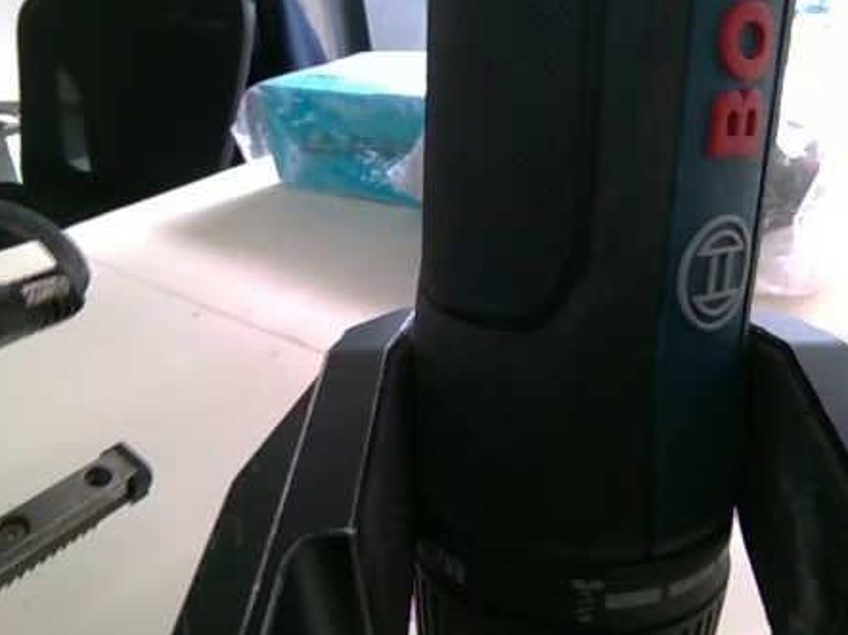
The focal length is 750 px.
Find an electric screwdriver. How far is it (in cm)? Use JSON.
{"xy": [611, 8], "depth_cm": 6.0}
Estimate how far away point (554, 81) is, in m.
0.063
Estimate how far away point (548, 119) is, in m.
0.064
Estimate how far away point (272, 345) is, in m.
0.413
